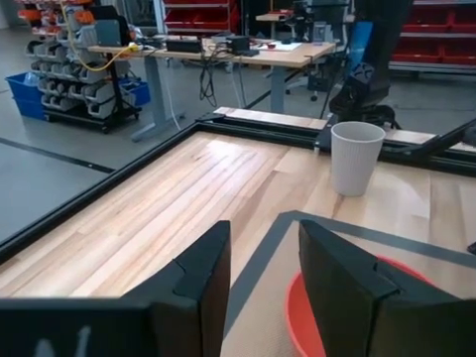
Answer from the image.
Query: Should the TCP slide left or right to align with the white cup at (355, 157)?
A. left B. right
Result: B
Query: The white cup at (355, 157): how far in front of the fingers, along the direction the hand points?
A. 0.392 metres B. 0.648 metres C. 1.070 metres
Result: A
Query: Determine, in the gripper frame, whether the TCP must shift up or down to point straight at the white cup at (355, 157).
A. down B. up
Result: A
